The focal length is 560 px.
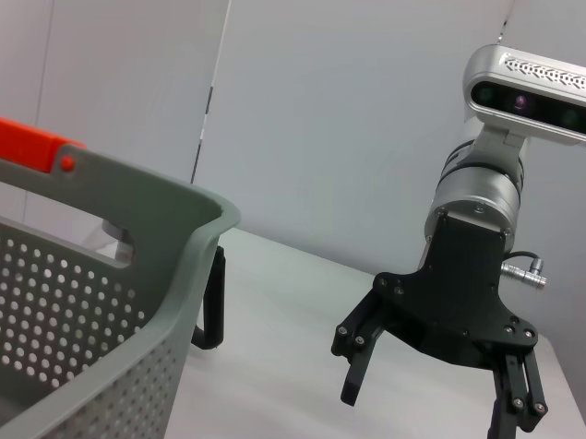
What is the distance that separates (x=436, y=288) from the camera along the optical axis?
1.128 feet

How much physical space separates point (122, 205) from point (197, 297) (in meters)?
0.086

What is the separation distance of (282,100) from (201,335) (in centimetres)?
45.3

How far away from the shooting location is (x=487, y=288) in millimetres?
343

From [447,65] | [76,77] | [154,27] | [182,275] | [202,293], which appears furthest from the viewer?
[447,65]

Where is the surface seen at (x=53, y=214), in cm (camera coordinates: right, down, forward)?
(-25.7, -0.5, 60.7)

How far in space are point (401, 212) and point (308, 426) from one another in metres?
0.460

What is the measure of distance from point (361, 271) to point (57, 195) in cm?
57.6

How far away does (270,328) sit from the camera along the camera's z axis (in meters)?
0.598

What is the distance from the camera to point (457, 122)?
0.807 metres

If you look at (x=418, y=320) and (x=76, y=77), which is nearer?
(x=418, y=320)

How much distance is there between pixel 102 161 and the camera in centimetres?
32.9

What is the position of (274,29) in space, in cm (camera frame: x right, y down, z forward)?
(-2.7, -27.6, 81.9)

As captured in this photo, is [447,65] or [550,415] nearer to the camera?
[550,415]

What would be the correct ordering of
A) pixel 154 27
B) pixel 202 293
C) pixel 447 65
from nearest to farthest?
pixel 202 293, pixel 154 27, pixel 447 65

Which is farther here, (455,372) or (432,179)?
(432,179)

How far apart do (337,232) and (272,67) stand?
0.268 metres

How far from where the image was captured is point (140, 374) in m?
0.237

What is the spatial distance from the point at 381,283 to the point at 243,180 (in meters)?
0.562

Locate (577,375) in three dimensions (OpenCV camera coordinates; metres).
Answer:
(0.421, 0.233, 0.844)

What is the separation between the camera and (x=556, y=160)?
0.791 m

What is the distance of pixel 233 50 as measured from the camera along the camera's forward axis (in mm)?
836

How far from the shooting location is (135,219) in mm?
328
